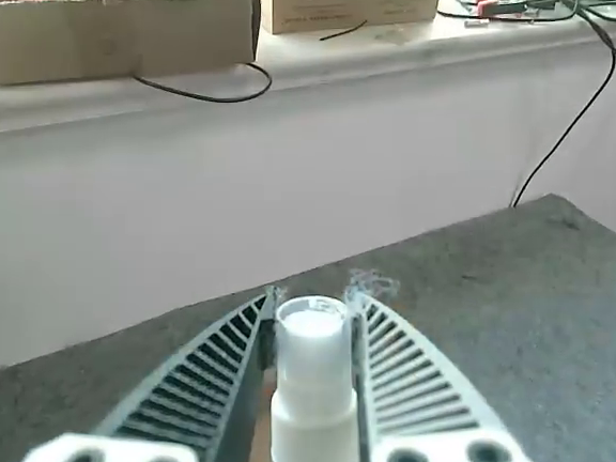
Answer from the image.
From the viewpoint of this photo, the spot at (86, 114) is 37.6 cm away.
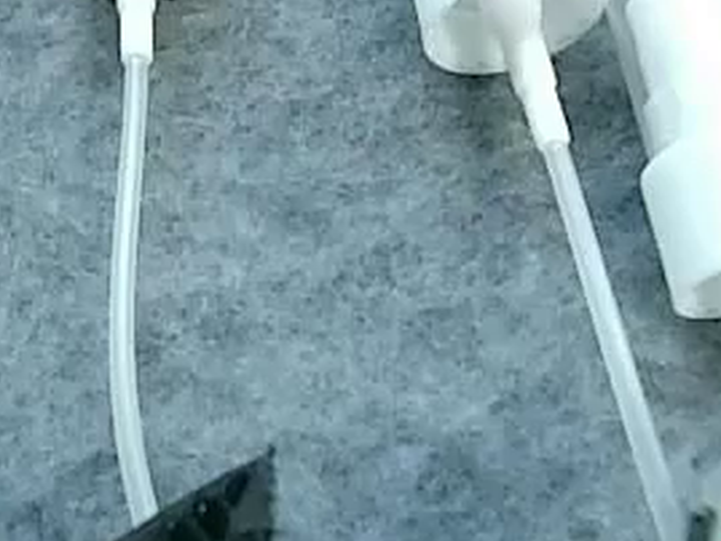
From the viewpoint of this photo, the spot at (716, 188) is 14.0 cm away.
